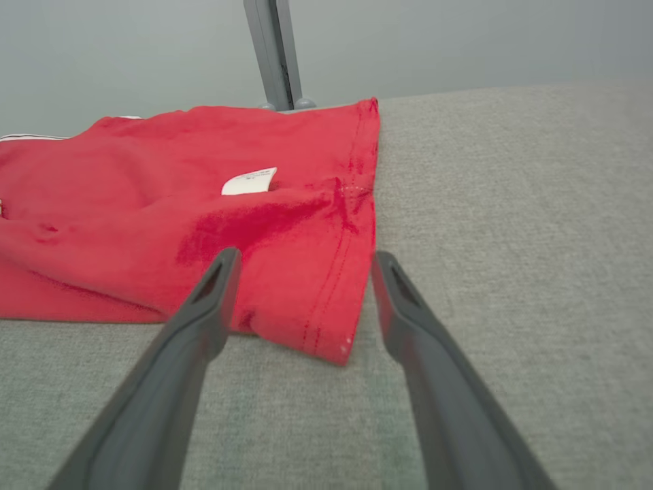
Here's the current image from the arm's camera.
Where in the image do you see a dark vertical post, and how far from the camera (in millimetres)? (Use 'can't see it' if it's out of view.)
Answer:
277,50, 517mm
